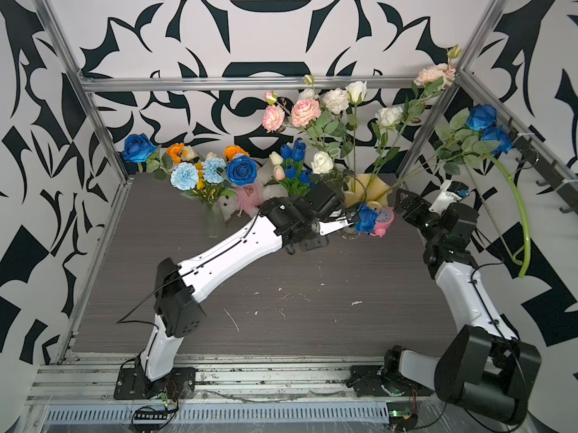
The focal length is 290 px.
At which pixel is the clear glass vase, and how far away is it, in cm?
(213, 229), 100.4 cm
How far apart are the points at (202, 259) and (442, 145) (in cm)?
66.5
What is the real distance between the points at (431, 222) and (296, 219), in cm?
40.1
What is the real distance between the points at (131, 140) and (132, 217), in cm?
53.2
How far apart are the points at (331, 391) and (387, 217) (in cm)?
61.1
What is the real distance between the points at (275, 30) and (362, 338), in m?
0.913
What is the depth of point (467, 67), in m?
0.906
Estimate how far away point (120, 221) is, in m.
1.081
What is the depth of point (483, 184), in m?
0.852
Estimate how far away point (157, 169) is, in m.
0.698
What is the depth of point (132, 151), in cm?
63.1
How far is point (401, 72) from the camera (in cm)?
96.0
